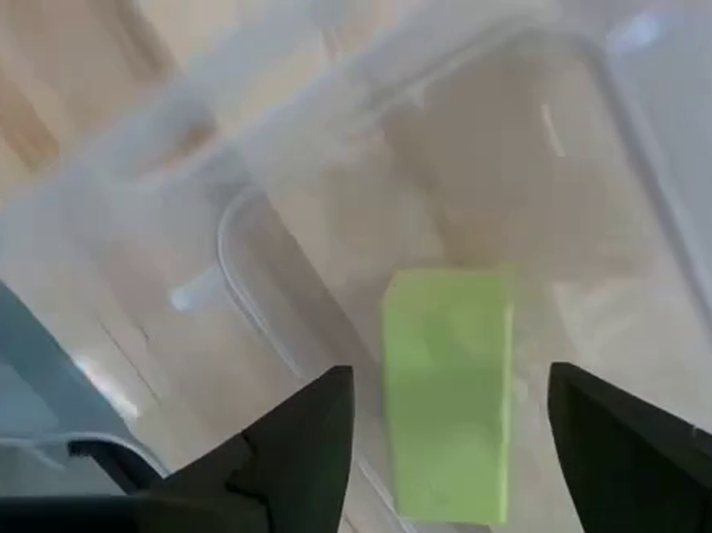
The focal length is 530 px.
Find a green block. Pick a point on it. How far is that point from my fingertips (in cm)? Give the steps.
Where the fingertips would meet: at (459, 385), depth ≈ 10.9 cm
Green block: at (445, 400), depth ≈ 12.7 cm
Forward = object depth - fingertip depth = 12.7 - 10.9 = 1.8 cm
Right of the fingertips ≈ -0.2 cm
Down from the fingertips ≈ 0.7 cm
Total distance = sqrt(forward^2 + right^2 + down^2) = sqrt(1.8^2 + (-0.2)^2 + 0.7^2) = 1.9 cm
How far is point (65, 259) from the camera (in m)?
0.16
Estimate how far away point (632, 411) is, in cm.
8.2
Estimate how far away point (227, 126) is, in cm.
14.3
